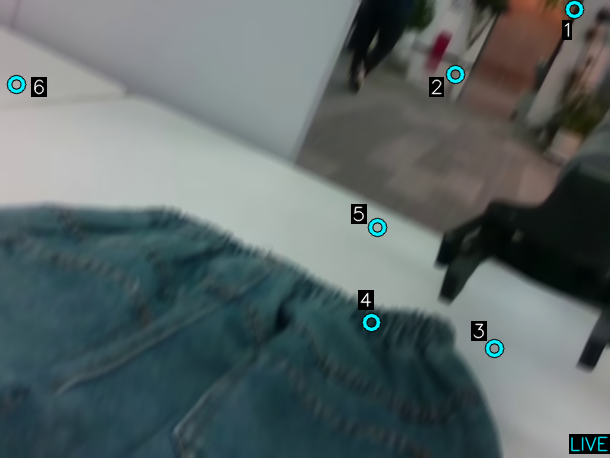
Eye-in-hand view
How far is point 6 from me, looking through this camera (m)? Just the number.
0.78
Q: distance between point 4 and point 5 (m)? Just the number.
0.31
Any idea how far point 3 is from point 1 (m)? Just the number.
5.40
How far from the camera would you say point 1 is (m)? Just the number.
5.50
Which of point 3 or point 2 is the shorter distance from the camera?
point 3
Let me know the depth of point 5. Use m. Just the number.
0.80
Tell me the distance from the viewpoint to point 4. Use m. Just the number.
0.50
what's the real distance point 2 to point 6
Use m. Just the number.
5.34
